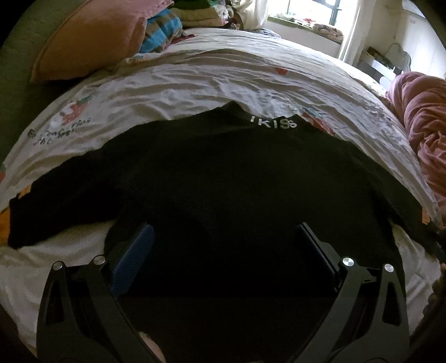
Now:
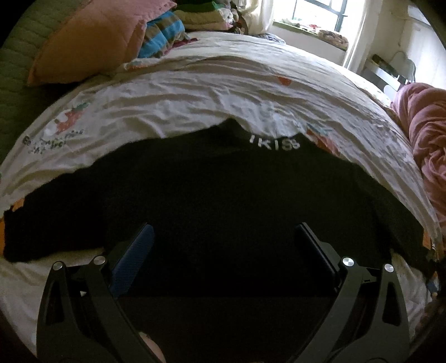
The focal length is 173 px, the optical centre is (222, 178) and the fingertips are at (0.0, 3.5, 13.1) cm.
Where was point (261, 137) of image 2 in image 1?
[260, 118]
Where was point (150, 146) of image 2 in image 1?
[159, 126]
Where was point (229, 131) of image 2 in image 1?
[231, 112]
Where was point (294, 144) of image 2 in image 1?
[291, 124]
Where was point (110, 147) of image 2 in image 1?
[120, 130]
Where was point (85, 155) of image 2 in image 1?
[95, 139]
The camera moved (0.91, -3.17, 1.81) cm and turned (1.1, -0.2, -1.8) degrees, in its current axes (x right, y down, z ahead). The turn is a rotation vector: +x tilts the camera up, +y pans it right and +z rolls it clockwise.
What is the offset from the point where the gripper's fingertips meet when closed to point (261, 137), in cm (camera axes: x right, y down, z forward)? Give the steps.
Match in image 1: (260, 118)
Lens distortion: too large to triangulate
Estimated depth ≈ 26.8 cm
Right of the camera ≈ 6.2 cm
Down from the camera ≈ -6.5 cm
Offset = (right, down, depth) - fingertips = (6.2, -6.5, 26.8) - (0.0, 3.5, 13.1) = (6.2, -10.0, 13.7) cm
Is that point where the fingertips would close? no
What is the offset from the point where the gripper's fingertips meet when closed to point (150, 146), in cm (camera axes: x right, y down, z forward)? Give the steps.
Match in image 1: (159, 126)
Lens distortion: too large to triangulate
Estimated depth ≈ 23.4 cm
Right of the camera ≈ -10.6 cm
Down from the camera ≈ -4.7 cm
Offset = (right, down, depth) - fingertips = (-10.6, -4.7, 23.4) - (0.0, 3.5, 13.1) = (-10.6, -8.2, 10.3) cm
Is that point where the fingertips would close? no
